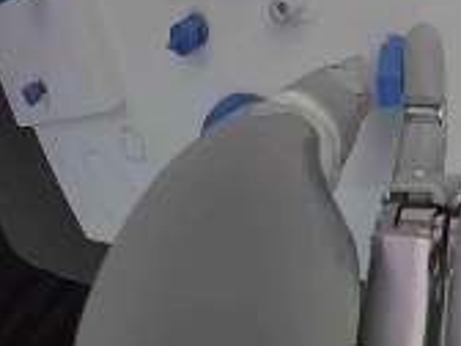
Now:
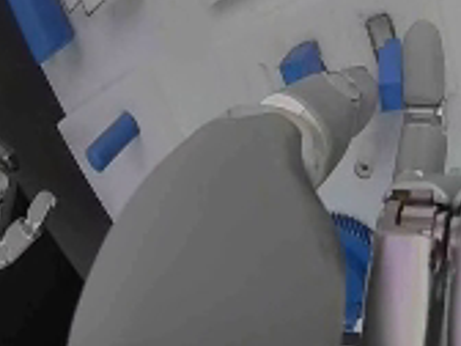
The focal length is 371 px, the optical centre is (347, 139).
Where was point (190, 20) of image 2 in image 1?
out of view
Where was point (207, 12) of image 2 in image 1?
out of view
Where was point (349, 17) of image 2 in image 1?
out of view
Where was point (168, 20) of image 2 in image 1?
out of view
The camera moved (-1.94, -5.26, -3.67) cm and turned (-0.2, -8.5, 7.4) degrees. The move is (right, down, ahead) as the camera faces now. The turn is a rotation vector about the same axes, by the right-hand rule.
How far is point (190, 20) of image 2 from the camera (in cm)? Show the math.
In image 1: out of view, so can't triangulate
Estimated depth ≈ 19.3 cm
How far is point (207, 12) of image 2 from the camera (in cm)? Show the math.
In image 1: out of view, so can't triangulate
Estimated depth ≈ 18.7 cm
